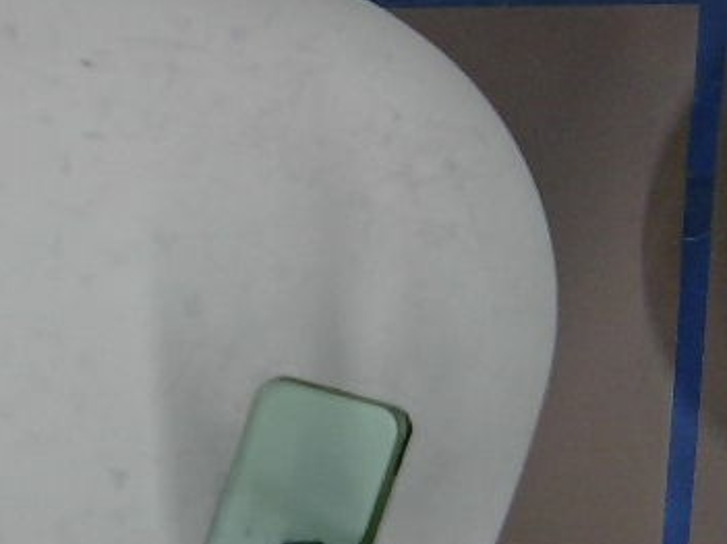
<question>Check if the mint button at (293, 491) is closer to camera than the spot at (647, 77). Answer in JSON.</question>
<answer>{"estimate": true}</answer>
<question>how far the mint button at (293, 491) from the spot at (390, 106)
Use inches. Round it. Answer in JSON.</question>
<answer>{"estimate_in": 2}</answer>
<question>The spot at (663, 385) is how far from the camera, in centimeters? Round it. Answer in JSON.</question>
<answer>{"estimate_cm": 35}</answer>
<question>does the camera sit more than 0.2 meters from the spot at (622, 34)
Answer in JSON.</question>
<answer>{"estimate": true}</answer>
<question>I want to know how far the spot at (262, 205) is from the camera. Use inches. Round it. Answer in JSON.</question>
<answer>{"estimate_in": 5}</answer>
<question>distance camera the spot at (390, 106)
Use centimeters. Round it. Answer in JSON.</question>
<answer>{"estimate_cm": 14}</answer>
